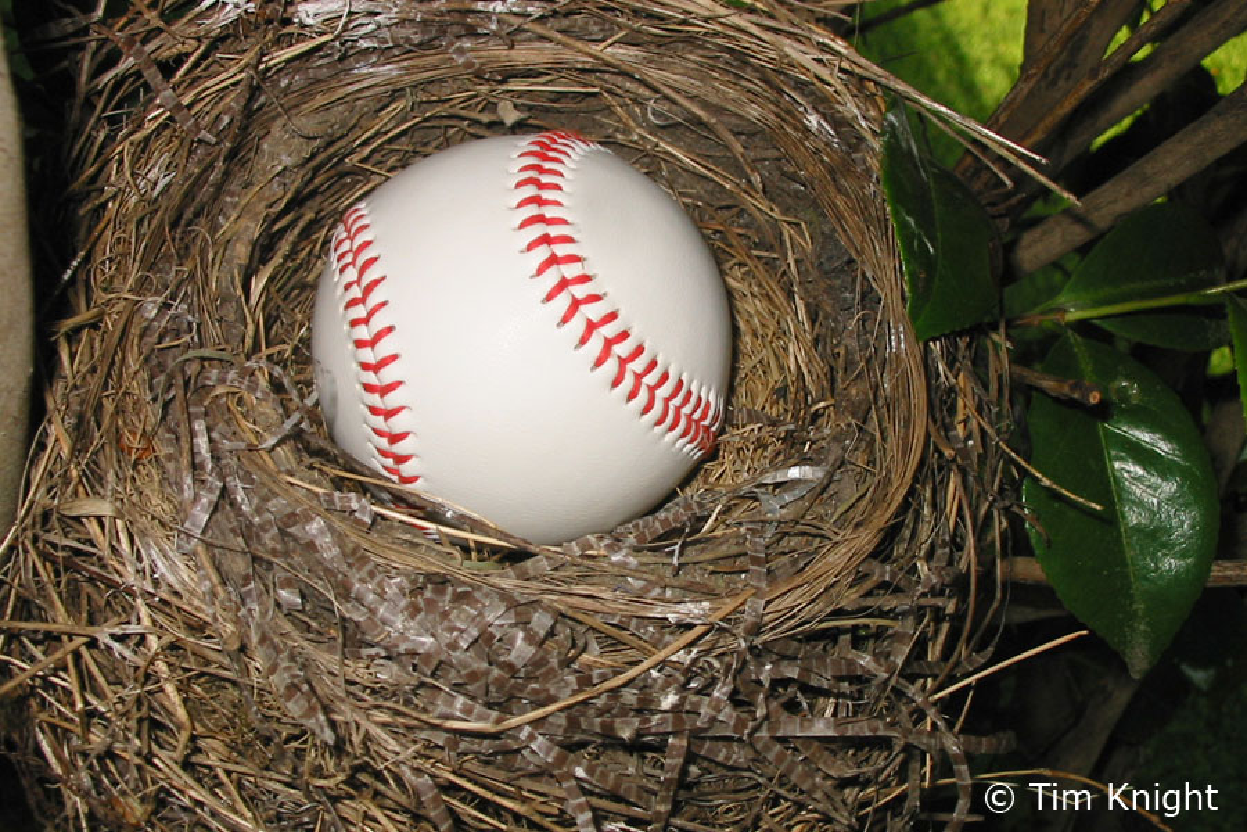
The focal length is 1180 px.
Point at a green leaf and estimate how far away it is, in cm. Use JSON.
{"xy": [1131, 494], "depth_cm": 21.7}
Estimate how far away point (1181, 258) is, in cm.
22.1
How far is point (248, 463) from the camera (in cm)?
20.6
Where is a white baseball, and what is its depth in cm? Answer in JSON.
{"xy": [524, 336], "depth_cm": 20.4}
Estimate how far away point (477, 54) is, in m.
0.24
